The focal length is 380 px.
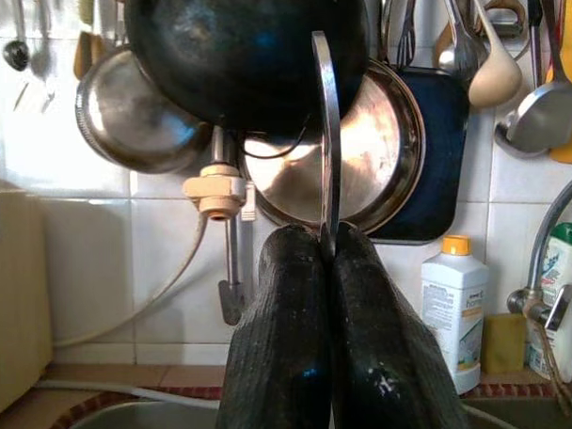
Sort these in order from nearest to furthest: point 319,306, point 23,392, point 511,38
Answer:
1. point 319,306
2. point 23,392
3. point 511,38

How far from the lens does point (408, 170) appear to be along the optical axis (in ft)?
1.67

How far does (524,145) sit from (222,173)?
17.82 inches

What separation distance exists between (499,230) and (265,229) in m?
0.38

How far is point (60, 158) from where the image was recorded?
560 mm

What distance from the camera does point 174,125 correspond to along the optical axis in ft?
1.50

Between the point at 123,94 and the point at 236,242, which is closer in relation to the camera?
the point at 123,94

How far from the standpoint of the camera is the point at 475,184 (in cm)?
59.5

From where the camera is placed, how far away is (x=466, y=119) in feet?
1.74

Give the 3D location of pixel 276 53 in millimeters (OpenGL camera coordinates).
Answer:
(-10, 160, -375)

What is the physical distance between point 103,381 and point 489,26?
734mm

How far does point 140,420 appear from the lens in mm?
517

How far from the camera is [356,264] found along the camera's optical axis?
7.7 centimetres

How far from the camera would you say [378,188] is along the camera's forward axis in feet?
1.62

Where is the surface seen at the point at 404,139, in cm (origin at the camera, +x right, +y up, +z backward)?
(15.1, 9.6, -48.3)

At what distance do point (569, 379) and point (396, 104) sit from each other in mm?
488

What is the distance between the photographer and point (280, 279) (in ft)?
0.23

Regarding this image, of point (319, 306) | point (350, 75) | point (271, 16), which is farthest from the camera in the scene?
point (350, 75)

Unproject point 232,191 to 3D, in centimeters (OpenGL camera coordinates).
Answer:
(-5.4, 2.4, -38.5)

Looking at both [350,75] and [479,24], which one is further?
[479,24]

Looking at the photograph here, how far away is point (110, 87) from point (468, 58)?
1.512 feet

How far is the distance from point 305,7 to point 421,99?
0.734 ft

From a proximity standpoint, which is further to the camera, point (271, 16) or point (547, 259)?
point (547, 259)
